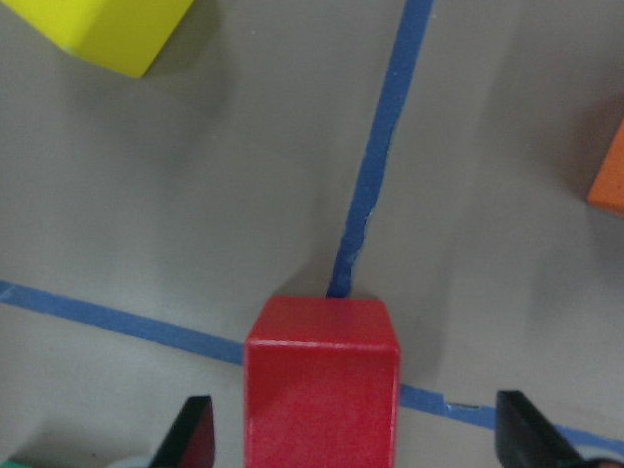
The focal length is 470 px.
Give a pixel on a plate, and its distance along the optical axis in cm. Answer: I don't see the plate anywhere in the frame.
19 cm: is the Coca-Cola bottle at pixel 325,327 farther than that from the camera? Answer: I don't see any Coca-Cola bottle in this image.
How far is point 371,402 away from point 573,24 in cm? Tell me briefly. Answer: About 15.2 cm.
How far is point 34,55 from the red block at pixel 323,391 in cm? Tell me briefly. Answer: Somewhere around 16.8 cm.
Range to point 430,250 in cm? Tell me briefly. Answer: 18.6 cm or so.
